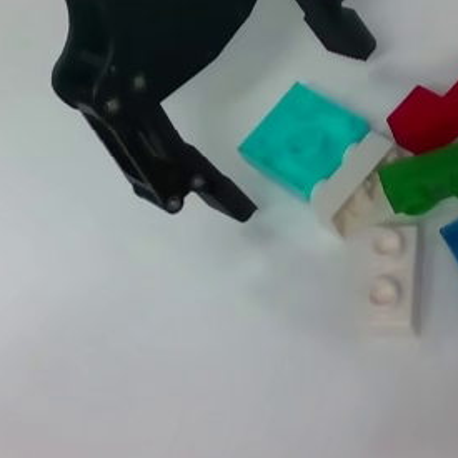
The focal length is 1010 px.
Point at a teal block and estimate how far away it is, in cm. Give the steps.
Pixel: (303, 135)
Opposite edges: (270, 177), (338, 101)
Size in the image = √((338 − 270)² + (177 − 101)²) = 102 px
Real size ≈ 3.4 cm
Depth = focal length × real size ÷ size in the image = 1010 × 3.4 ÷ 102 = 33.7 cm
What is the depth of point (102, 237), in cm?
36.0
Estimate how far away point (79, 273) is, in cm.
35.6
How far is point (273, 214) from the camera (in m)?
0.34
